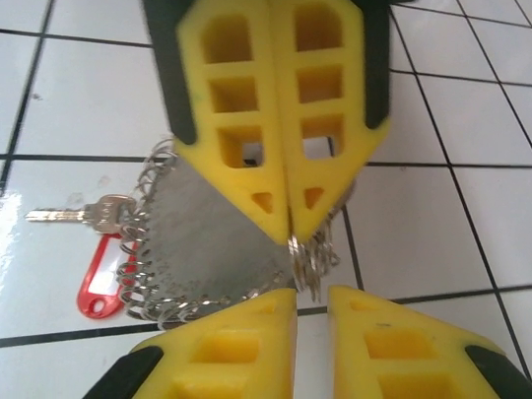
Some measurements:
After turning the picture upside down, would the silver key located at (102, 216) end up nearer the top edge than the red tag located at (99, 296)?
no

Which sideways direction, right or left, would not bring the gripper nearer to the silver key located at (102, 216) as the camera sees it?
right

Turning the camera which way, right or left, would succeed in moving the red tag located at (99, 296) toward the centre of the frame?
left

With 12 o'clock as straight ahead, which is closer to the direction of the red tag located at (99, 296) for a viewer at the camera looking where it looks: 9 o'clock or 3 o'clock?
9 o'clock

